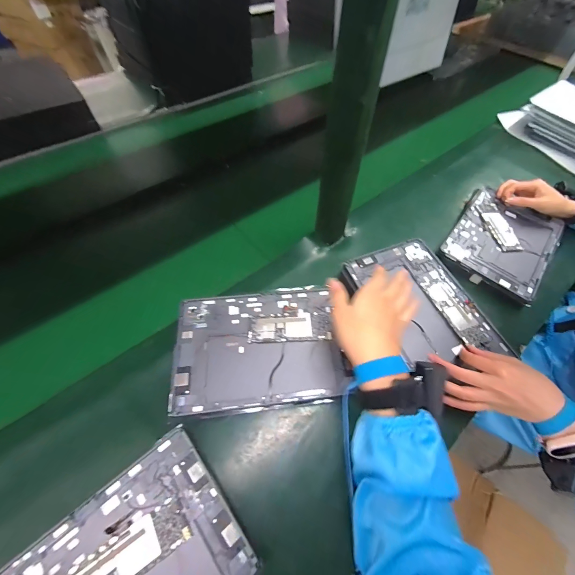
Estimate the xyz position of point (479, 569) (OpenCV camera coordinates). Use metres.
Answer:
(0.181, 0.265, 0.273)

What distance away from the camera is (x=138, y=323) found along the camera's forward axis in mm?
675

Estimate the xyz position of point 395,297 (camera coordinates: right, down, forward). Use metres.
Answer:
(0.150, 0.013, 0.383)

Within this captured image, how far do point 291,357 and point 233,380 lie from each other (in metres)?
0.086

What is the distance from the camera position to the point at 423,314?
0.452 metres

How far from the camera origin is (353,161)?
396 millimetres

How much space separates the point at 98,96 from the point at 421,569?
167.2 centimetres

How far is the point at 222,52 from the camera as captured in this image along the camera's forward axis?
0.857m

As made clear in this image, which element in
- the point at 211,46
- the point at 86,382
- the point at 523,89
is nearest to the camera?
the point at 86,382

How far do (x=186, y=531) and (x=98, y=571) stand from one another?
0.084m

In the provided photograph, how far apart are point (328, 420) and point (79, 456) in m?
0.406

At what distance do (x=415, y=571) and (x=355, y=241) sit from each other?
449 millimetres

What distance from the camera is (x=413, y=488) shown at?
0.258m

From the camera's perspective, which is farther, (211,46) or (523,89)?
(523,89)

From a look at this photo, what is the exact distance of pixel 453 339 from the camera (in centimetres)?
42.5

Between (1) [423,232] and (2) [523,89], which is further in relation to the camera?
(2) [523,89]

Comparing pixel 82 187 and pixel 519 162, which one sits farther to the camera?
pixel 82 187

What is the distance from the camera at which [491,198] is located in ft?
1.889

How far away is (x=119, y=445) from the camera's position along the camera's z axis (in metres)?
0.517

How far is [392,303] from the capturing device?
37.5 centimetres

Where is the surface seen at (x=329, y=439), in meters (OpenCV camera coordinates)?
(0.056, 0.199, 0.379)

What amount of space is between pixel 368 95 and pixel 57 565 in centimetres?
59.9

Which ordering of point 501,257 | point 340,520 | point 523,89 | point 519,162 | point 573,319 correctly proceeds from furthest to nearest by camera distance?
point 523,89
point 519,162
point 573,319
point 501,257
point 340,520
